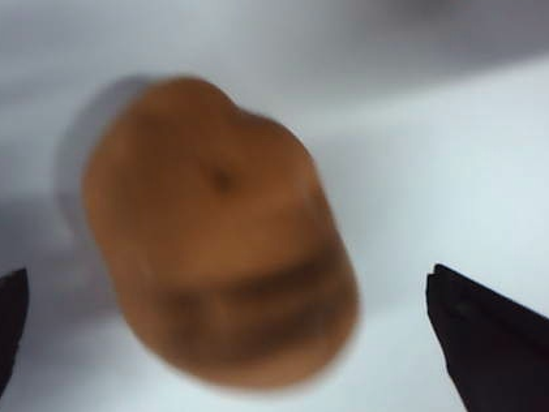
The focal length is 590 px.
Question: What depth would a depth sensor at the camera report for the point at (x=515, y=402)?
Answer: about 106 mm

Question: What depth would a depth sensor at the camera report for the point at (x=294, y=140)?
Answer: about 177 mm

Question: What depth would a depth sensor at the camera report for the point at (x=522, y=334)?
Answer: about 103 mm

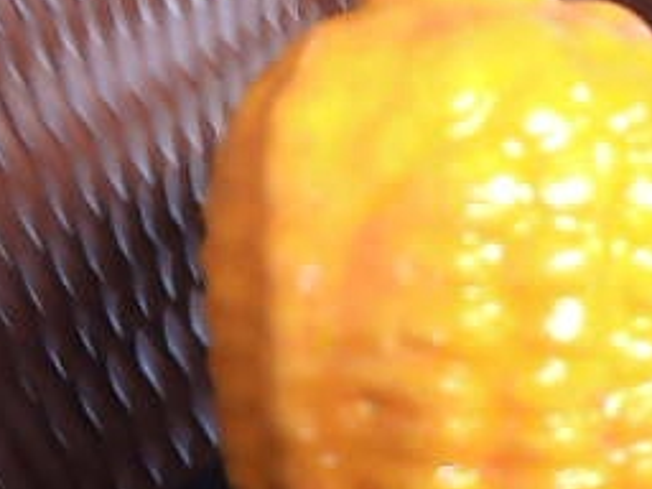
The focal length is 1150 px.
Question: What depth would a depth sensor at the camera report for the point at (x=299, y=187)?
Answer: about 115 mm

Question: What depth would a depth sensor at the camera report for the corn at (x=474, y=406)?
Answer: about 111 mm

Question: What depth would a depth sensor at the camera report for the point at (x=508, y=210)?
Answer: about 109 mm

